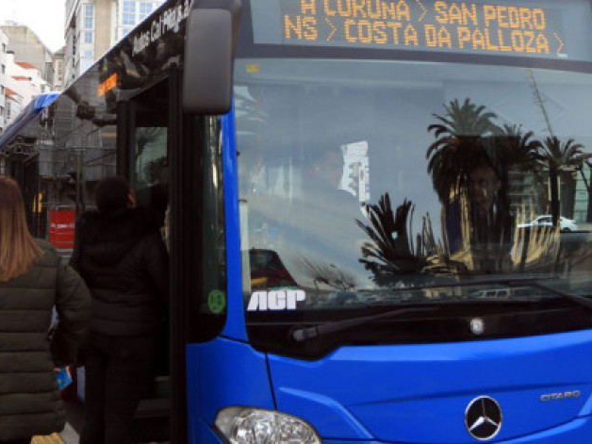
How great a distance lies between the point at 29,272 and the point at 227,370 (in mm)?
847

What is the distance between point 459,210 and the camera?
345 cm

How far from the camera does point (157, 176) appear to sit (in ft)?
14.8

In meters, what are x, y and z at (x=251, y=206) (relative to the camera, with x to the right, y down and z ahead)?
(-0.18, -0.06, 3.32)

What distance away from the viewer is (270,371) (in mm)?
3161

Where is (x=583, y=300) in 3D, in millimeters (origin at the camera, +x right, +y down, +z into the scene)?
(1205, 327, 3479)

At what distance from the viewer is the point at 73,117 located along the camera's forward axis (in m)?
6.38

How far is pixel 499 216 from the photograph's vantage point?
353 cm

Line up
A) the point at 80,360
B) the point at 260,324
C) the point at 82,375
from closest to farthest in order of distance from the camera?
the point at 260,324
the point at 80,360
the point at 82,375

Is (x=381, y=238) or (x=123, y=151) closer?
(x=381, y=238)

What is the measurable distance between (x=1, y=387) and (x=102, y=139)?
2626 mm

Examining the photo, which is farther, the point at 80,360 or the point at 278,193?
the point at 80,360

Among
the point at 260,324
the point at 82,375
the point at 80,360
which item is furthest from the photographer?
the point at 82,375

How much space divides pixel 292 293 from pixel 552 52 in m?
1.69

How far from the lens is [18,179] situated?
29.4ft

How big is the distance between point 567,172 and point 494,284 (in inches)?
27.9

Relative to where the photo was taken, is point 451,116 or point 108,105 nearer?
point 451,116

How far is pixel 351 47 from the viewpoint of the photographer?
11.6ft

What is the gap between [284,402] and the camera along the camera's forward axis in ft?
10.2

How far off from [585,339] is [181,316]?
1.74 metres

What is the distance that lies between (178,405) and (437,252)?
1335 mm

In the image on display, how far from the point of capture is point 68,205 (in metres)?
6.28

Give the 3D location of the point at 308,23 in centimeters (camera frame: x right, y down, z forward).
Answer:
(5, -85, 351)
